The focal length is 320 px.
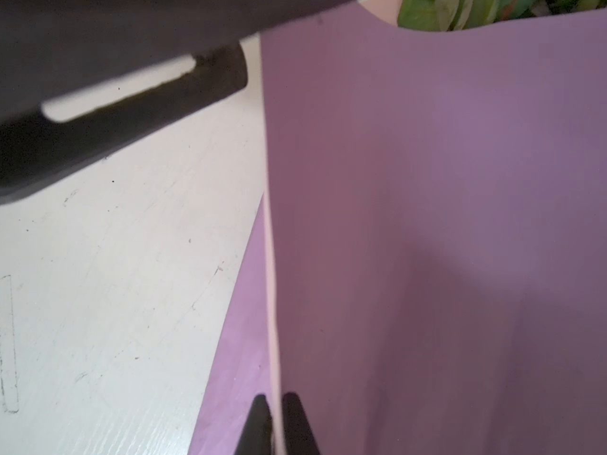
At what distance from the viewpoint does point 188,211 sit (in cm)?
21.5

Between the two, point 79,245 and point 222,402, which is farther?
point 79,245

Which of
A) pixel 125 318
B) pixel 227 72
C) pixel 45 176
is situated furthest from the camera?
pixel 125 318

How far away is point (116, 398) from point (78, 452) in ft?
0.118

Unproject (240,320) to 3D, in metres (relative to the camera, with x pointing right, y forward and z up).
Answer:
(-0.039, 0.192, -0.053)

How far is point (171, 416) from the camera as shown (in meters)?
0.181

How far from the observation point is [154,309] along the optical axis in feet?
0.655

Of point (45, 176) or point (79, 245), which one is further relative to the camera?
point (79, 245)

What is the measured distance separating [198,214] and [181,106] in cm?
13.0

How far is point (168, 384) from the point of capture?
186mm

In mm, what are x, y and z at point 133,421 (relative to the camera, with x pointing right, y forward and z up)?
(-103, 183, -110)

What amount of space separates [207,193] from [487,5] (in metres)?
0.189

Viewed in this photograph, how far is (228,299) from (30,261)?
6.23 inches

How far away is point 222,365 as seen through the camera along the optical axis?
0.186 metres

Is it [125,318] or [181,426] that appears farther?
[125,318]

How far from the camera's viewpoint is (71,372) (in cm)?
19.5

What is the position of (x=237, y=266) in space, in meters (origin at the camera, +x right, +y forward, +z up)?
(-0.042, 0.201, -0.023)

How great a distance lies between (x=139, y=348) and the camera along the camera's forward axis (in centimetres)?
19.4

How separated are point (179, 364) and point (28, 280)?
13.4cm

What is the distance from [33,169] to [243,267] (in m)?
0.139

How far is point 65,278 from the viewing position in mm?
212

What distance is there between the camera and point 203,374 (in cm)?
18.6

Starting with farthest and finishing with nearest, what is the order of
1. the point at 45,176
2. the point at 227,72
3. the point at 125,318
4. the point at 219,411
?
the point at 125,318, the point at 219,411, the point at 227,72, the point at 45,176
